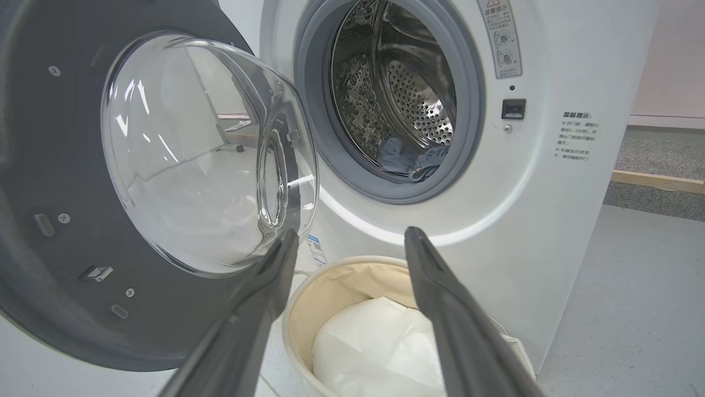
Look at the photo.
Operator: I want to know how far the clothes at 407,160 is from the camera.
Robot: 569 millimetres
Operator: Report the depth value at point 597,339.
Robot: 518 millimetres
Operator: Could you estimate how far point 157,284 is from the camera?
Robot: 252 millimetres
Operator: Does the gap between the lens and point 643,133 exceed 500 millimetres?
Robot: yes
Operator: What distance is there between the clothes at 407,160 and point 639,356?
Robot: 578 millimetres
